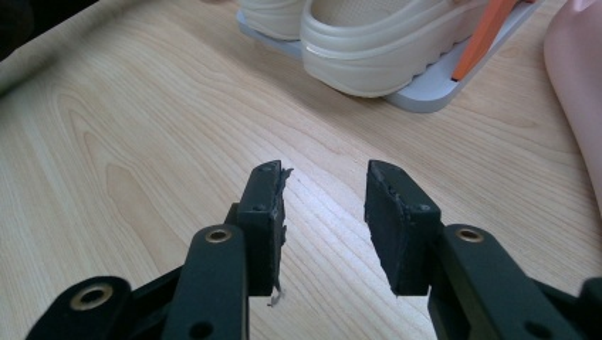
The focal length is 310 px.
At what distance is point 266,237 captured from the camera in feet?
0.244

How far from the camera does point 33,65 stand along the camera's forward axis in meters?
0.385

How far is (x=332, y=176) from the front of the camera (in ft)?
0.688

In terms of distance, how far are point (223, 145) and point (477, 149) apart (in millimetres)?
182

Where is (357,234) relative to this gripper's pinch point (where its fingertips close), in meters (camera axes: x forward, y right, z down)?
(0.072, 0.025, 0.032)

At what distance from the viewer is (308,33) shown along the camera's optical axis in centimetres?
20.3

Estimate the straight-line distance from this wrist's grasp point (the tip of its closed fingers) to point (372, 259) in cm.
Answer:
8.3

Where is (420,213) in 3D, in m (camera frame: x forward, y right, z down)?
(0.073, 0.028, 0.010)

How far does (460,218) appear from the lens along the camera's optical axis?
177 mm

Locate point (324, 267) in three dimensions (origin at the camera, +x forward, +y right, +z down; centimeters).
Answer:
(17.8, 1.4, 5.6)

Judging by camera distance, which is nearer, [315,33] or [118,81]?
[315,33]

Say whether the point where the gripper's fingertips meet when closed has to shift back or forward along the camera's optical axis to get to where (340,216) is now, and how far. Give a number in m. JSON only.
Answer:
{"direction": "forward", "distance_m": 0.081}

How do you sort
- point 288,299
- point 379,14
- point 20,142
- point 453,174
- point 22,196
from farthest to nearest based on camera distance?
point 20,142, point 22,196, point 379,14, point 453,174, point 288,299

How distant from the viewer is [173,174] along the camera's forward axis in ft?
0.787

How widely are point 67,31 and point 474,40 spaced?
49.5 cm

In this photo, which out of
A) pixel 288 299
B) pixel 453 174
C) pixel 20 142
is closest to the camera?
pixel 288 299

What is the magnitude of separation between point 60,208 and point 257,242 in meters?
0.250

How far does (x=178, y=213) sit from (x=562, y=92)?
26.8 cm

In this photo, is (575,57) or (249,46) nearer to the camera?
(575,57)

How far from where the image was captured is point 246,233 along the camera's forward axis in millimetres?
74

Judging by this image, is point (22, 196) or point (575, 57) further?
point (22, 196)

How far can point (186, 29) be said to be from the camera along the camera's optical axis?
35.8 centimetres

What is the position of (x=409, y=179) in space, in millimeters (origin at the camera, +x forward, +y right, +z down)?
(89, 32, 3)

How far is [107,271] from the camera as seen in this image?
0.206 meters

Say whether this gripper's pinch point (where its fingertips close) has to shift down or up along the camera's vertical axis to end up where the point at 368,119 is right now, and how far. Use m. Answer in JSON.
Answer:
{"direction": "up", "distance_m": 0.044}

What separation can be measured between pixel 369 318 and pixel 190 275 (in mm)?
129

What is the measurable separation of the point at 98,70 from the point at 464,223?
39.4 centimetres
